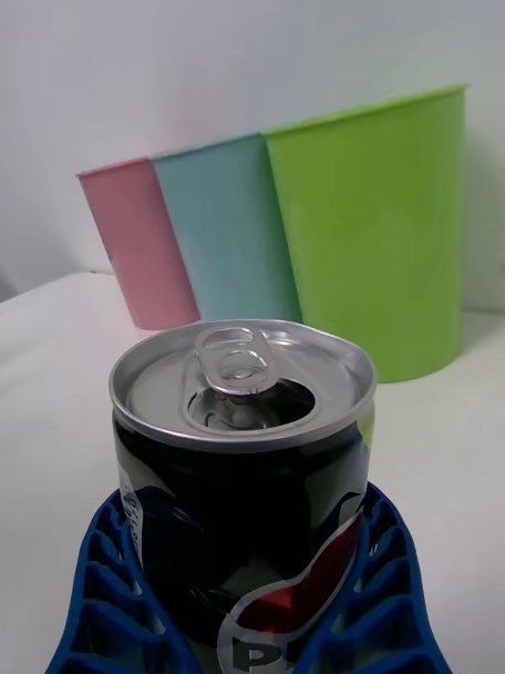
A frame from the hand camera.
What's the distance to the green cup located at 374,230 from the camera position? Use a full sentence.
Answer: From the viewpoint of this photo, the green cup located at 374,230 is 32.7 centimeters away.
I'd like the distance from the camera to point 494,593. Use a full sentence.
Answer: The range from the camera to point 494,593 is 21.4 centimeters.
